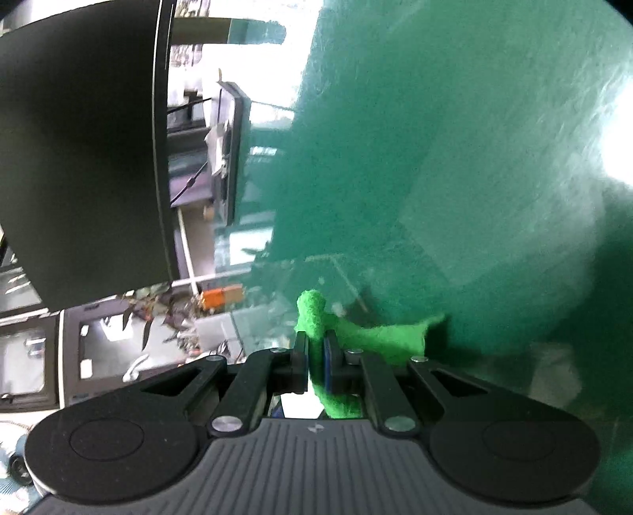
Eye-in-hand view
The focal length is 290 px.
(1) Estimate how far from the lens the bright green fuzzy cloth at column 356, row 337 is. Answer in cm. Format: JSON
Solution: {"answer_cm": 14.0}
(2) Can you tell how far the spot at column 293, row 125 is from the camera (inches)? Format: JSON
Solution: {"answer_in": 9.1}
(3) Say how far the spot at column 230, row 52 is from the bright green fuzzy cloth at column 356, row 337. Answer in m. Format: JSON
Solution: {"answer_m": 0.478}
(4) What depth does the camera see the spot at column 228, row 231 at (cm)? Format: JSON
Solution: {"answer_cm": 53.0}
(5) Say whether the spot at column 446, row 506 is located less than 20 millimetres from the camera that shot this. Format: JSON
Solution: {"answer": false}
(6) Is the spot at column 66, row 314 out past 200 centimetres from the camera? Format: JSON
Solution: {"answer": false}
